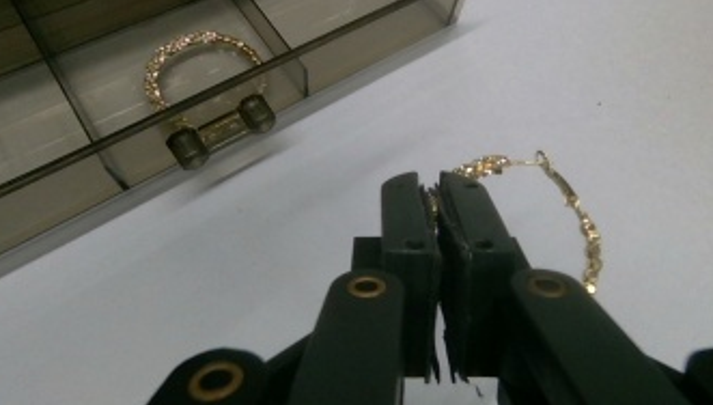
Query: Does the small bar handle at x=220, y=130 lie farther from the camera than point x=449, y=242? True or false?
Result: True.
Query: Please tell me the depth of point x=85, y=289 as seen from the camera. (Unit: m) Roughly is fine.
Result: 0.15
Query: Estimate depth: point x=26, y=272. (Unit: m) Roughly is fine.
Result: 0.15
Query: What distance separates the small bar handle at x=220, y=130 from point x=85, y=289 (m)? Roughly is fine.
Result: 0.07
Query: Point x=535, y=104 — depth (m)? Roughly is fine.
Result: 0.19
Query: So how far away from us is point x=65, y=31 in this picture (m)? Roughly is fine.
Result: 0.18
